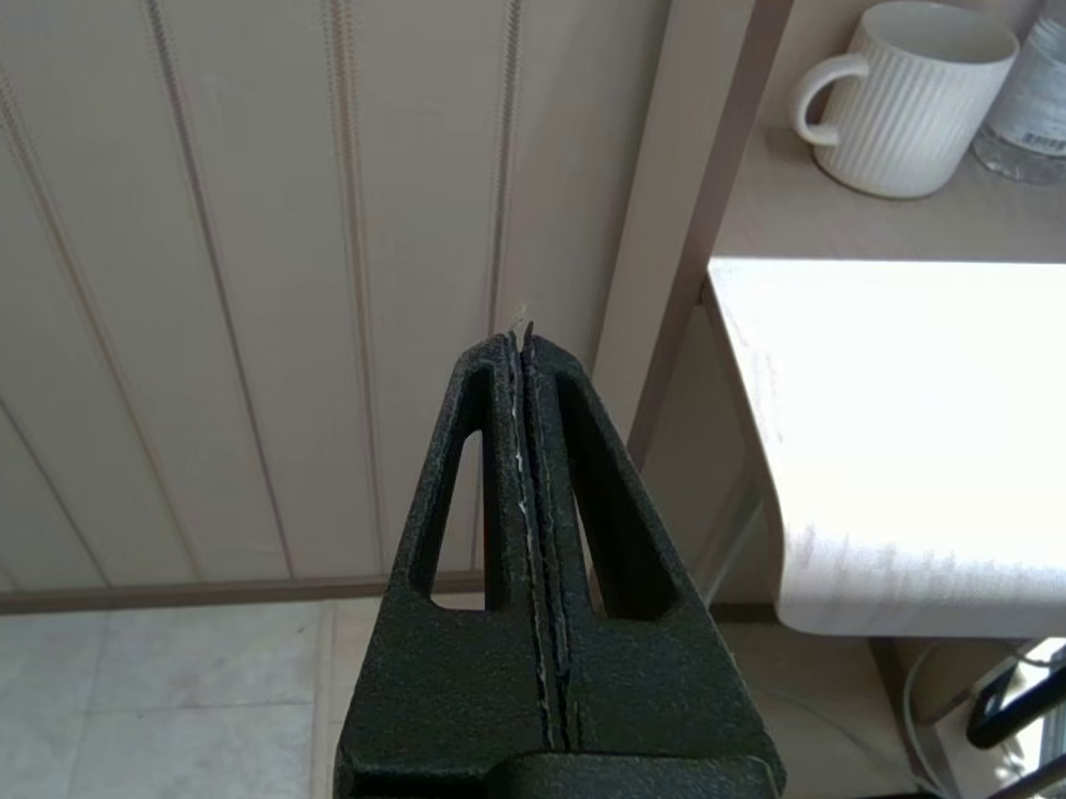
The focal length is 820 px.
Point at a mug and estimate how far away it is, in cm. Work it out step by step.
Position in the image: (918, 72)
Opposite edges: (845, 183), (943, 5)
Span in the image = sqrt((943 - 845)^2 + (183 - 5)^2) = 203 px
Actual span: about 12.4 cm
Depth = focal length * actual span / span in the image = 820 * 12.4 / 203 = 50.1 cm
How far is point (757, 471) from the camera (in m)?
0.403
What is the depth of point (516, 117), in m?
0.619
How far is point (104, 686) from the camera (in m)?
1.039
